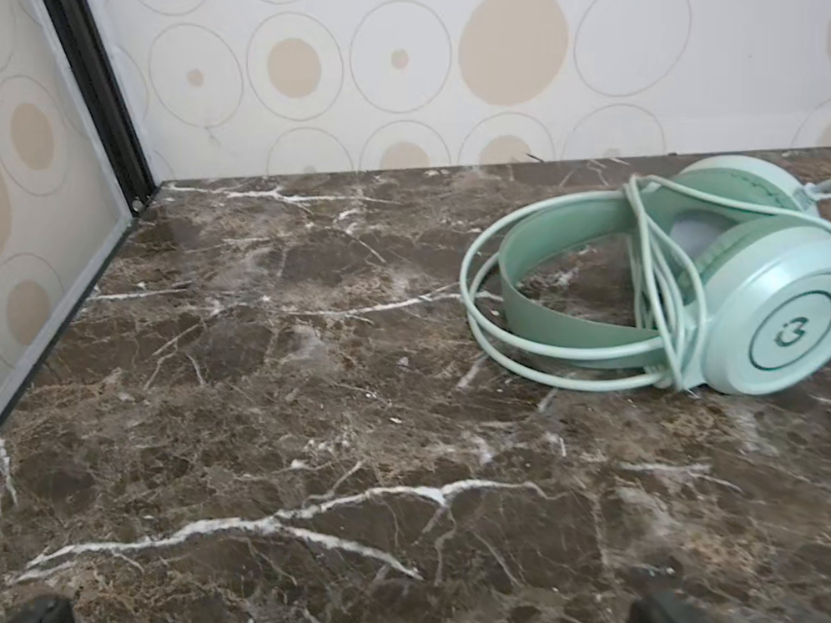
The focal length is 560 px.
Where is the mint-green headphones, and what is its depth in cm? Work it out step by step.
Position in the image: (747, 271)
Opposite edges: (694, 163), (750, 393)
Apparent span = sqrt((750 - 694)^2 + (393 - 163)^2) = 237 px
Real span: about 13.9 cm
Depth = focal length * real span / apparent span = 560 * 13.9 / 237 = 32.8 cm
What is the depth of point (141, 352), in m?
0.45
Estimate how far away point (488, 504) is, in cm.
31.9
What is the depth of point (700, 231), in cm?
36.1
